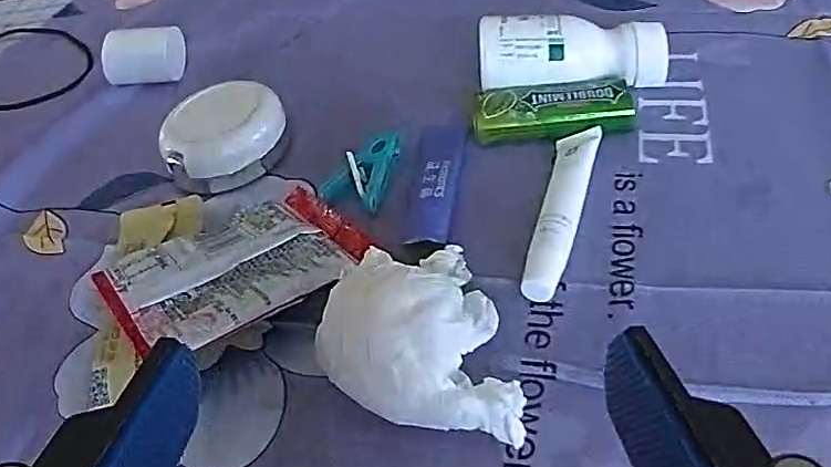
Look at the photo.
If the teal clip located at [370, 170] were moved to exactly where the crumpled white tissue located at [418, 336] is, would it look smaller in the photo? No.
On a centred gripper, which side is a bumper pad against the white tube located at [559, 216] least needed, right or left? Left.
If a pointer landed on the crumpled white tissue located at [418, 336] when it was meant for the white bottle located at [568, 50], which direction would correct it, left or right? Right.
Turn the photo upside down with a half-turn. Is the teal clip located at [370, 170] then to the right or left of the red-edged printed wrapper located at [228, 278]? Left.
